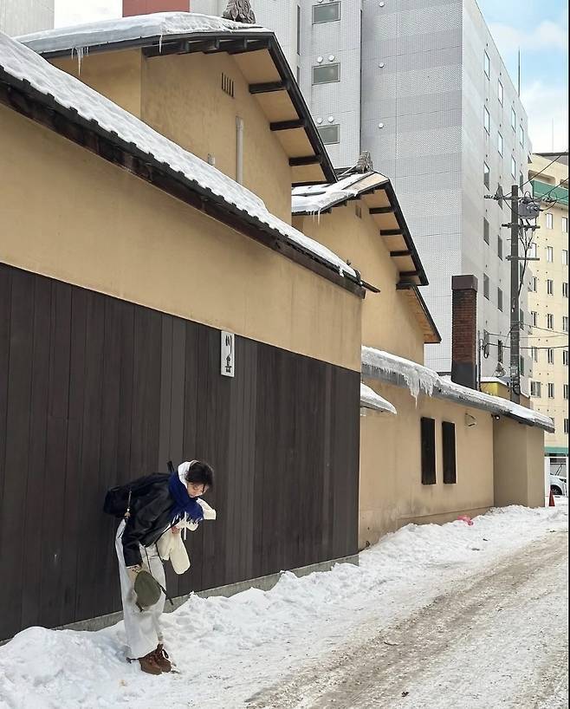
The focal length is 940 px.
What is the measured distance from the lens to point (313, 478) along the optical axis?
1144 centimetres

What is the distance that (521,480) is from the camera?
25125 mm

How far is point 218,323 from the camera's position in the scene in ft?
30.4

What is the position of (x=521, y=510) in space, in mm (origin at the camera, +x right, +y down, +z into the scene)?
(6102, 4020, 24344)

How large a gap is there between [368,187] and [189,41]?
7479mm

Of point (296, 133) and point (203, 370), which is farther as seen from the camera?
point (296, 133)

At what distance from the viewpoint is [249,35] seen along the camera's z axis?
40.7ft

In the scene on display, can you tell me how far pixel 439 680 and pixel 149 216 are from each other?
4380 millimetres

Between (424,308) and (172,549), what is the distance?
15923mm

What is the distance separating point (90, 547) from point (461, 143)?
37.9 metres

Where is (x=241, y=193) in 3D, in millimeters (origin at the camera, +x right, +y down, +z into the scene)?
(-459, -1686, 9883)

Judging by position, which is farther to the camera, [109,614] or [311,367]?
[311,367]

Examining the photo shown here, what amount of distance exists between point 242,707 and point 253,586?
388cm

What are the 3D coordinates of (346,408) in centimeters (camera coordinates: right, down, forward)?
(82, 73, 1263)

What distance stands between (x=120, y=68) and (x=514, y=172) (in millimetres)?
46013

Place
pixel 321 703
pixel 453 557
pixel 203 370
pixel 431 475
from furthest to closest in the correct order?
1. pixel 431 475
2. pixel 453 557
3. pixel 203 370
4. pixel 321 703

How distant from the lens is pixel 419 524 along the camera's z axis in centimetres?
1831

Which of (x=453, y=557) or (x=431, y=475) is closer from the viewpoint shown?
(x=453, y=557)

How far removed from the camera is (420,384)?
17.3 m

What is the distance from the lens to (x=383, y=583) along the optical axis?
38.5ft

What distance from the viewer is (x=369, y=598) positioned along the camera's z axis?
34.7ft

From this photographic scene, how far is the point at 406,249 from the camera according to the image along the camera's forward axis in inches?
819

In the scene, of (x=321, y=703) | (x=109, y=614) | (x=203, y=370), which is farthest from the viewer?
(x=203, y=370)
